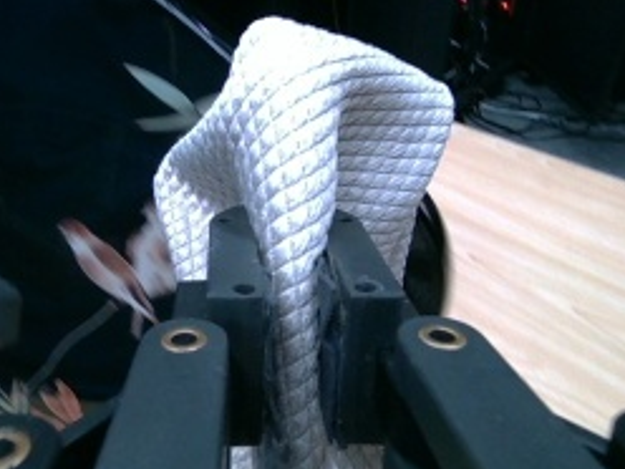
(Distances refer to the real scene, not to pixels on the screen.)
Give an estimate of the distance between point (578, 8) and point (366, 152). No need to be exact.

1919mm

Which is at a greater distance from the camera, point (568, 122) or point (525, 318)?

point (568, 122)

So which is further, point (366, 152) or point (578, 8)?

point (578, 8)

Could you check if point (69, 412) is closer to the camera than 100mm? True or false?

false

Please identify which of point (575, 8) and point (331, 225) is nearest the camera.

point (331, 225)

